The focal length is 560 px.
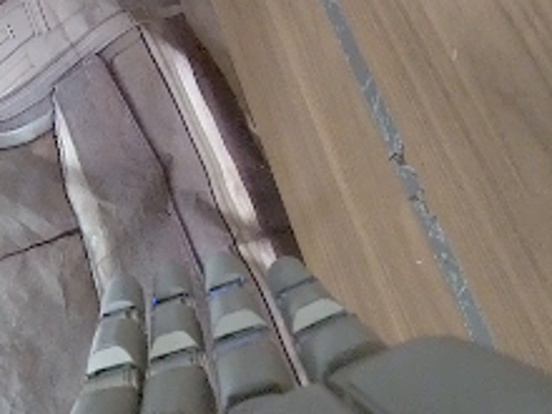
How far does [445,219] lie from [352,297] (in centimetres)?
17.1

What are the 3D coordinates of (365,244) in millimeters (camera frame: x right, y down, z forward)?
(56, 26, 428)

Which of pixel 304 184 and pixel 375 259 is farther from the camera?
pixel 304 184

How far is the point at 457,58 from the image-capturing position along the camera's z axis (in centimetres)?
27.9

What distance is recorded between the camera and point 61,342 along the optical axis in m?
0.555

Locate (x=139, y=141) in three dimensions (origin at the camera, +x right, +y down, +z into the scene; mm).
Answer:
(-163, -72, 667)

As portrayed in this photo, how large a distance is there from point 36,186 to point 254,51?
0.276m

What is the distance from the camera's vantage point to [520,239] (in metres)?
0.267

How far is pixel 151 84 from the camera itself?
66.4cm

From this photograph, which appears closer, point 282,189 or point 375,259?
point 375,259

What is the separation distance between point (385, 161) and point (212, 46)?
37.3 centimetres

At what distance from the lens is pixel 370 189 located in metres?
0.398

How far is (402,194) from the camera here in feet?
1.166

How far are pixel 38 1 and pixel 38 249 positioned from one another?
28.5cm

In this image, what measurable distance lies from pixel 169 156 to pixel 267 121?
0.431ft

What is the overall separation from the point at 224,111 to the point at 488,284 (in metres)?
0.416

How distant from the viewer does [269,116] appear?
587 mm

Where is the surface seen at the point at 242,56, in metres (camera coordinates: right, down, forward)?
(-0.042, -0.142, 0.628)

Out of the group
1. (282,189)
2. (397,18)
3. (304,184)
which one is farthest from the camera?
(282,189)

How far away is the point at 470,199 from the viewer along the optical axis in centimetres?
29.4

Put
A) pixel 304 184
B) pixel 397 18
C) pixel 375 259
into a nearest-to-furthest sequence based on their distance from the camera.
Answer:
pixel 397 18
pixel 375 259
pixel 304 184

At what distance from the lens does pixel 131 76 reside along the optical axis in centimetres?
66.4
